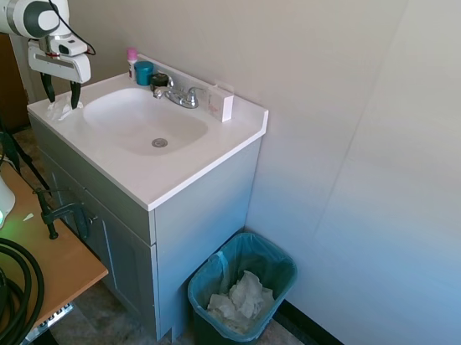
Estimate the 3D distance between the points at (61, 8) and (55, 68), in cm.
16.9
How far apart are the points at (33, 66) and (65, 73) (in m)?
0.123
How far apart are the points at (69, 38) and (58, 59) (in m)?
0.067
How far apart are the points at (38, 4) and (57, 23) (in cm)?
6.5
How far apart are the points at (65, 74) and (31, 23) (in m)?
0.189
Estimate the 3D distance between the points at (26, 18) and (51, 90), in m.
0.285
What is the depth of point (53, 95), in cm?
102.5
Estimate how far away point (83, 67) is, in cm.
91.4
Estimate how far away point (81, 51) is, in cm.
90.4
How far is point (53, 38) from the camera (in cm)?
87.6
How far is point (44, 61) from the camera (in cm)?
95.0
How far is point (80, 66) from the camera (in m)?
0.902
